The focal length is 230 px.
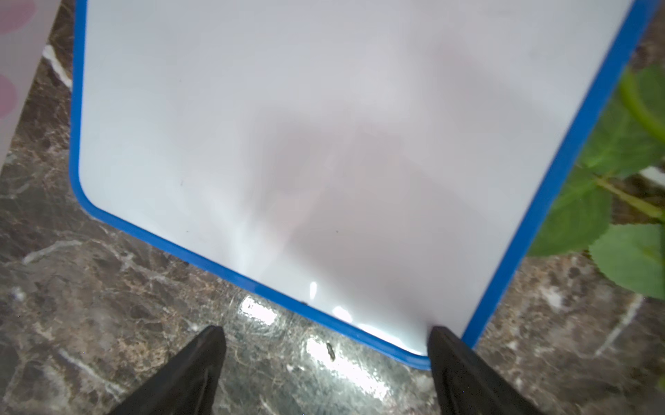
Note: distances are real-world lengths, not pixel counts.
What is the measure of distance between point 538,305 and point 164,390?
16.6 cm

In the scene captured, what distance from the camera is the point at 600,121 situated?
0.332 ft

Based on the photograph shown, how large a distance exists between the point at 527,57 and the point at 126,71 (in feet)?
0.62

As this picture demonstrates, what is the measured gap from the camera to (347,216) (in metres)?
0.12

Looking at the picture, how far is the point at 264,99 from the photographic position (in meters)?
0.11

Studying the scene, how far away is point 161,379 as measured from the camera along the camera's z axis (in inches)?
2.58

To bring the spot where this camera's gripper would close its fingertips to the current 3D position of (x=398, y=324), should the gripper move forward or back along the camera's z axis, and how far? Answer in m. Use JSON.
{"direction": "forward", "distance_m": 0.030}

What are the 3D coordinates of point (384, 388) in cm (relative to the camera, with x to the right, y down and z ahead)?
(3.5, 9.8, 13.4)

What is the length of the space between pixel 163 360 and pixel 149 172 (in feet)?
0.35

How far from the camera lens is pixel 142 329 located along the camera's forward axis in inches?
5.53

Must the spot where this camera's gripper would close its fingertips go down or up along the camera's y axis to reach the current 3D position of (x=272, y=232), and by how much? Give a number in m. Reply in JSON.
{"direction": "up", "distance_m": 0.038}

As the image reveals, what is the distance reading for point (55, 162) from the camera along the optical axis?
13.0 cm

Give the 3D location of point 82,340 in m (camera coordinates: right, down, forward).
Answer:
(-0.151, 0.078, 0.145)

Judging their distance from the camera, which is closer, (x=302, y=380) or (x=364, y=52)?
(x=364, y=52)

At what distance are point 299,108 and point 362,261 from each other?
0.258ft

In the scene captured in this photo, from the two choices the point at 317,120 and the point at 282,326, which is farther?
the point at 282,326

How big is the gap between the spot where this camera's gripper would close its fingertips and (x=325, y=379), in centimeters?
6.0

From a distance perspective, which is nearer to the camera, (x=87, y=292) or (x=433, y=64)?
(x=433, y=64)

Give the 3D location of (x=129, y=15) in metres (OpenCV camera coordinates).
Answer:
(-0.097, -0.090, 0.115)

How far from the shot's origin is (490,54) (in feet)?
0.32

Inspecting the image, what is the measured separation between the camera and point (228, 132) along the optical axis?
0.12 meters

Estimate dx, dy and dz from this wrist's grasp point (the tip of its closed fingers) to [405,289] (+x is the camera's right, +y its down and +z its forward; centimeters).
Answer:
(4.2, -0.9, 2.7)

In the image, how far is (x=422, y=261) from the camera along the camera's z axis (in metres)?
0.12

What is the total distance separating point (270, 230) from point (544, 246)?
0.13 metres

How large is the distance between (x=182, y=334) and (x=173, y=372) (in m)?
0.09
